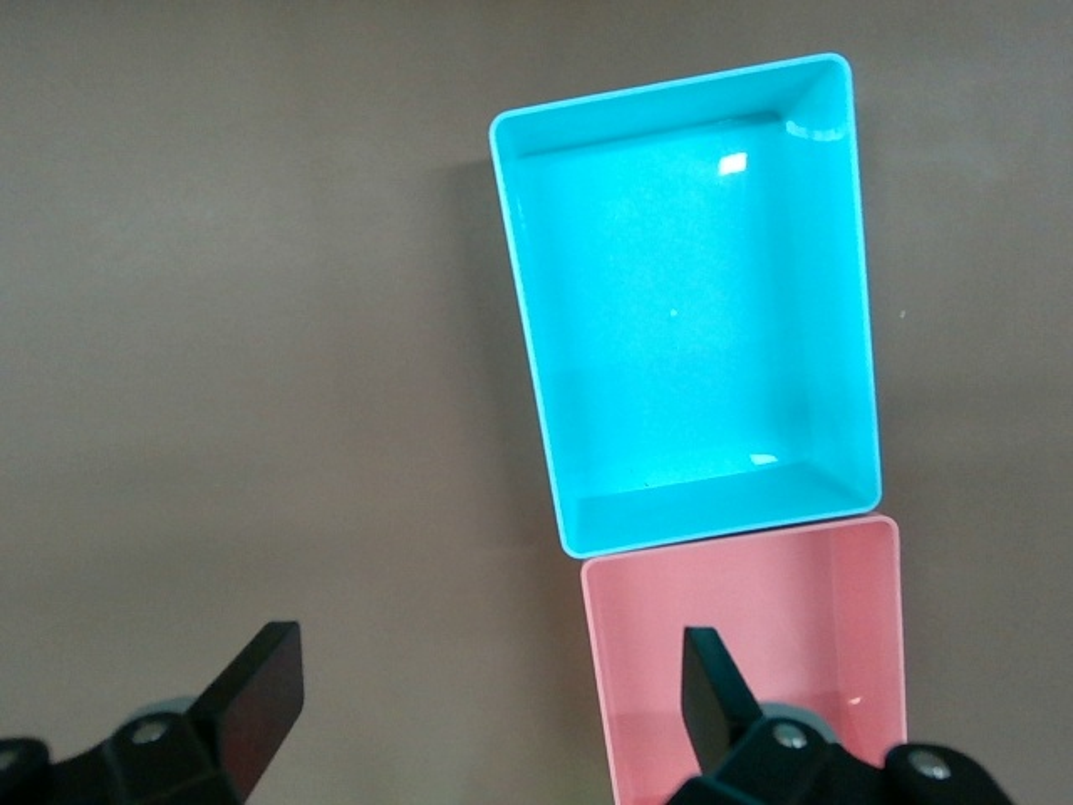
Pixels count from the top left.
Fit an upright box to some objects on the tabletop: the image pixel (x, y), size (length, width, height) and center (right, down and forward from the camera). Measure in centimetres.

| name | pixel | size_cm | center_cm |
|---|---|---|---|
| blue plastic bin | [688, 255] | [32.5, 24.4, 9.5] | [11.3, -6.6, 50.8] |

